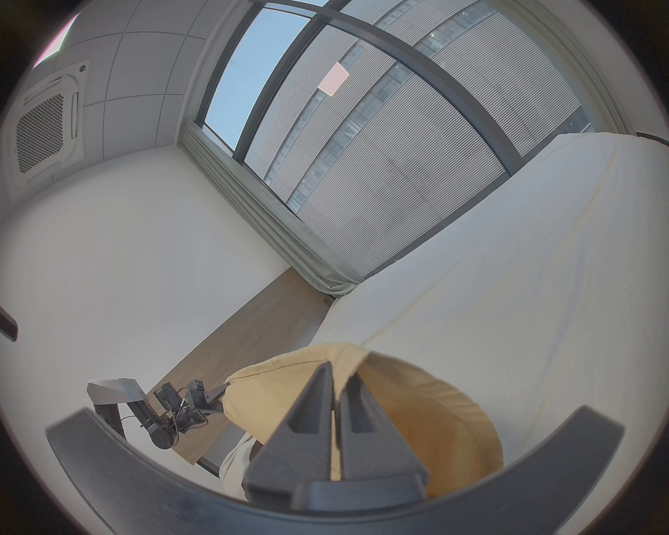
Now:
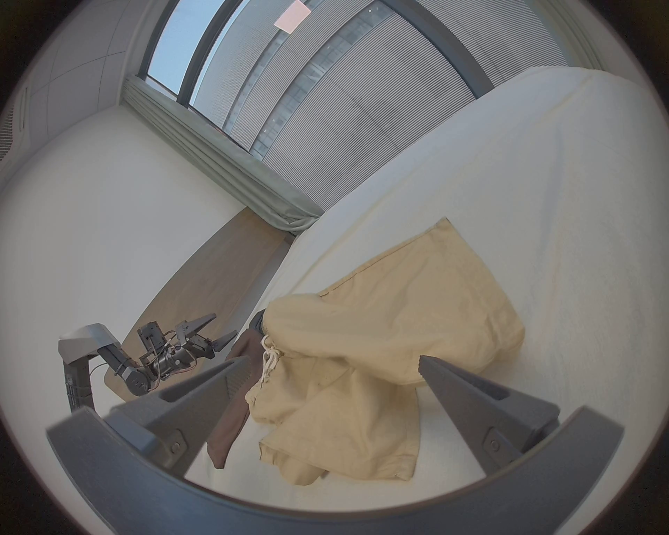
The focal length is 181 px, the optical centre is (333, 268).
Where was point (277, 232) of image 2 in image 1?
[318, 294]
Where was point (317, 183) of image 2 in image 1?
[358, 251]
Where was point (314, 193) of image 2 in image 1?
[355, 259]
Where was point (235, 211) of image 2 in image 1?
[281, 269]
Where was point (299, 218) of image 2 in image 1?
[339, 283]
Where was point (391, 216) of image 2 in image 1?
[435, 317]
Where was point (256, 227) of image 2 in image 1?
[299, 287]
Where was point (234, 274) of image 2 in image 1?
[276, 331]
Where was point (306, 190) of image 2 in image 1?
[347, 256]
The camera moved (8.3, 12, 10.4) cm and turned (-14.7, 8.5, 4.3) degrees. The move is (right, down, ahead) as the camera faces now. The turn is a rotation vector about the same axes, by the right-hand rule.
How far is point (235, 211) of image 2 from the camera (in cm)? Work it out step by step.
Match in image 1: (281, 269)
Lens distortion: too large to triangulate
Depth by eye ≈ 121.3 cm
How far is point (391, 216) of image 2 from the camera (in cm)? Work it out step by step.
Match in image 1: (435, 317)
Lens distortion: too large to triangulate
Depth by eye ≈ 42.0 cm
